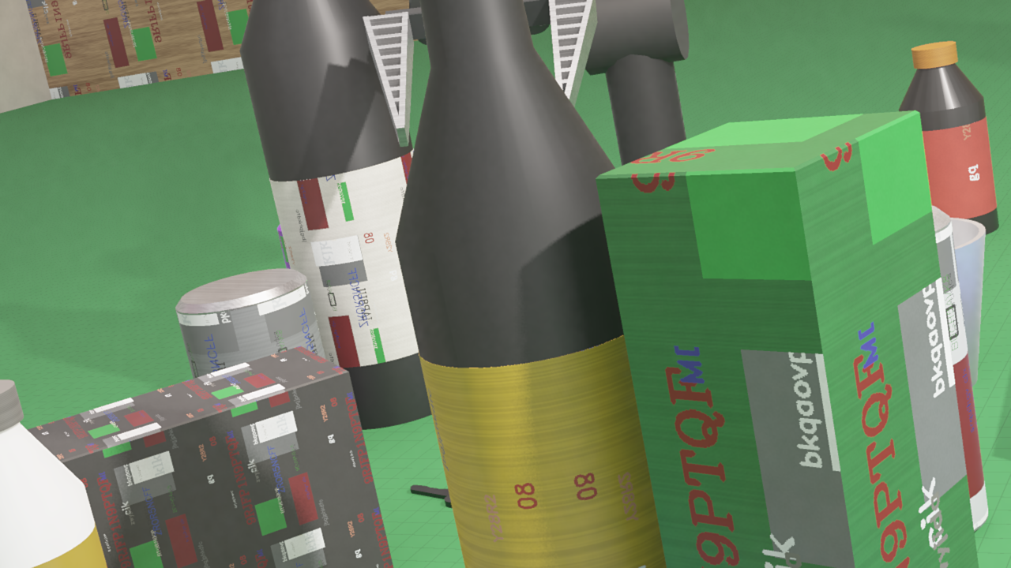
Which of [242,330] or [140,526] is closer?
[140,526]

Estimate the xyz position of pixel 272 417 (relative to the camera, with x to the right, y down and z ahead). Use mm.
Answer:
(-100, 58, 649)

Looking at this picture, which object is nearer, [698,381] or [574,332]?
[698,381]

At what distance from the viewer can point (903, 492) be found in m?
0.407

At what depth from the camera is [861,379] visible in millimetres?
390

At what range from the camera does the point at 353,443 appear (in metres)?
0.666

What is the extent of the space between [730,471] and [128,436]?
0.310 metres

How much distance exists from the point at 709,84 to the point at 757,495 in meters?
1.774

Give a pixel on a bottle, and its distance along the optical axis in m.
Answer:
[952,136], 1.037 m

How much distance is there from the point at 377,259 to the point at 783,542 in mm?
503

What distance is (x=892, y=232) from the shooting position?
0.400m

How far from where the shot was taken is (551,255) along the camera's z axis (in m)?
0.435

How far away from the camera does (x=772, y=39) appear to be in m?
2.534

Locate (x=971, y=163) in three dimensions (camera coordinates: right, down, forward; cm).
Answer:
(32.4, -8.4, 104.3)

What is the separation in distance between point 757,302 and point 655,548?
11.2 centimetres

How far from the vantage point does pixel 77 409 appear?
3.535 feet

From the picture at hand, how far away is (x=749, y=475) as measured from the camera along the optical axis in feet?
1.323

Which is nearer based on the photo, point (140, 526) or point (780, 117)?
point (140, 526)
